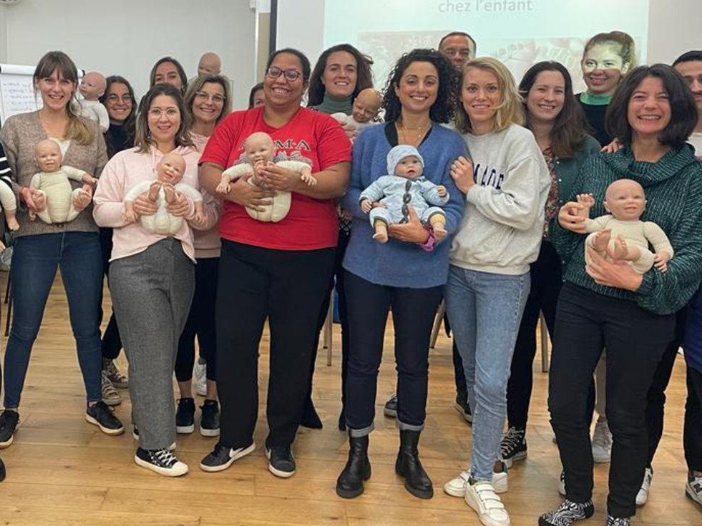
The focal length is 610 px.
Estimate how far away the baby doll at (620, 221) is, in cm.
187.9
